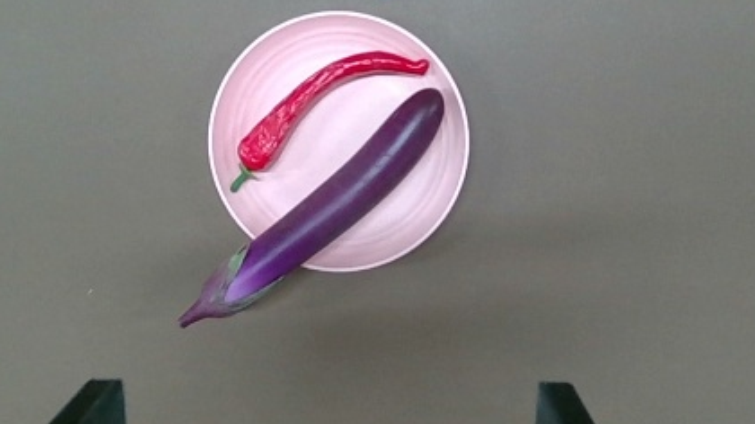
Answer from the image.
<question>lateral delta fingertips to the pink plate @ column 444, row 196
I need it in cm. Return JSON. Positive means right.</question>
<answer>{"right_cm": 6.0}</answer>
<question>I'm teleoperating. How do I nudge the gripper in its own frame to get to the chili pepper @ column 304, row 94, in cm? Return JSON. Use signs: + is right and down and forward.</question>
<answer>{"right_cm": -4.5, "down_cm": -6.0, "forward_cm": 36.4}</answer>
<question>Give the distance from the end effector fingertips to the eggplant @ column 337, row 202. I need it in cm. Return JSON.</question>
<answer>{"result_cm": 32.4}</answer>
